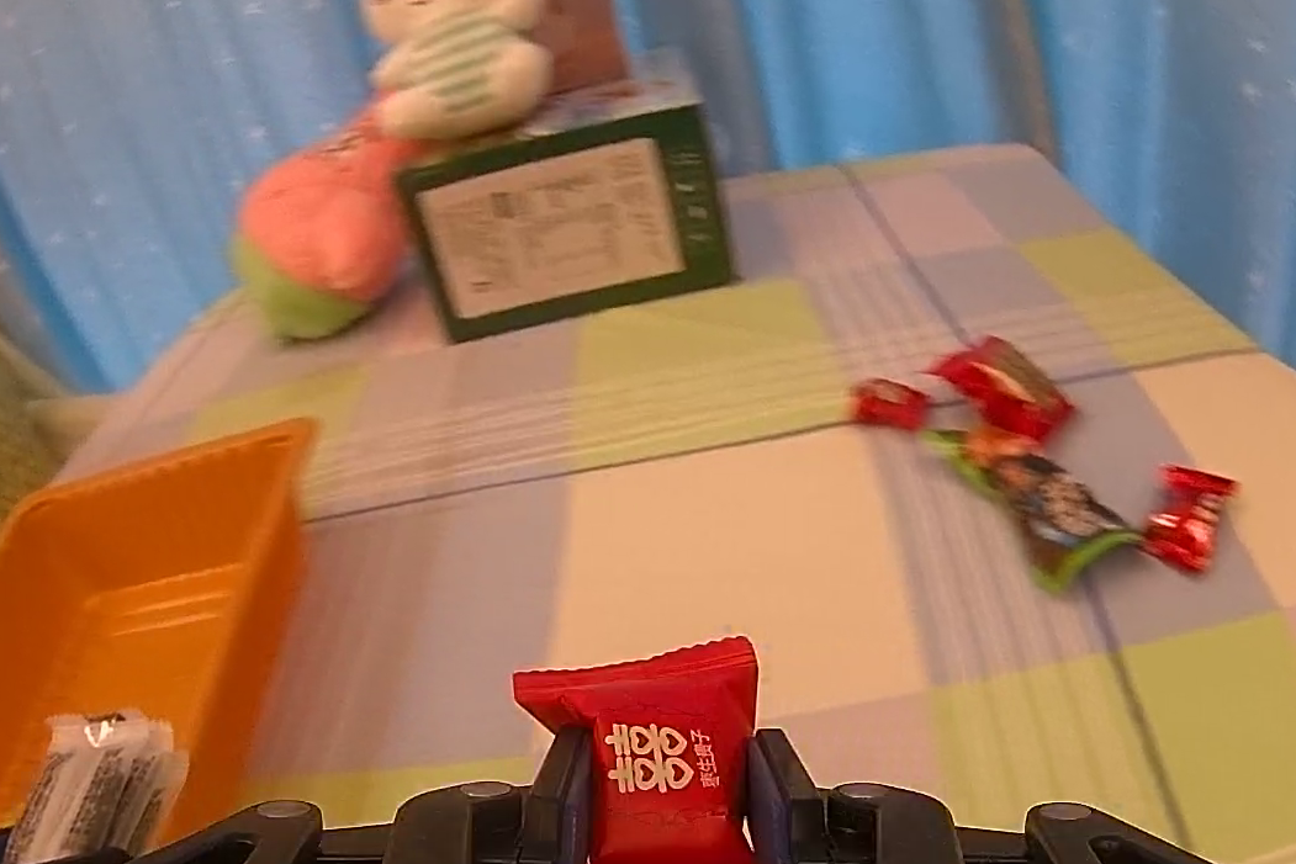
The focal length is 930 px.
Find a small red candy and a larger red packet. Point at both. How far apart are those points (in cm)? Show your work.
Small red candy: at (888, 403), depth ≈ 44.0 cm
Larger red packet: at (668, 720), depth ≈ 14.0 cm
Gap across the image ≈ 14.1 cm
Depth gap = 44.0 − 14.0 = 30.0 cm
Straight-line distance = √(gap across the image² + depth gap²) = √(14.1² + 30.0²) = 33.1 cm
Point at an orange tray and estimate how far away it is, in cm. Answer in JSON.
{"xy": [141, 587], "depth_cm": 47.6}
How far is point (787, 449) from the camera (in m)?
0.451
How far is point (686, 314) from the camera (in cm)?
57.8
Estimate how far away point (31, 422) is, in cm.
118.2
